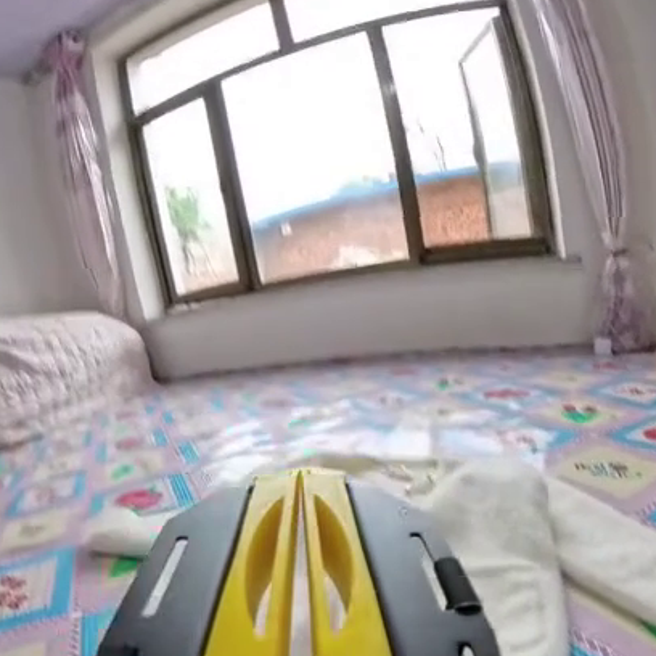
[request] What is the depth value of the surface at (x=462, y=185)? Tell me briefly.
[reply] 225 cm, roughly.
[request] what depth is the surface at (x=140, y=301) at
Tell me briefly.
[reply] It's roughly 260 cm from the lens.
[request] Report the depth value at the surface at (x=95, y=299). Tell me briefly.
[reply] That's 259 cm.
[request] Now determine: the surface at (x=520, y=586) or the surface at (x=349, y=81), which is farther from the camera? Tell me briefly.
[reply] The surface at (x=349, y=81), I'd say.
[request] How far does the camera sit from the surface at (x=44, y=262)? Tell me briefly.
[reply] Roughly 245 cm from the viewpoint.
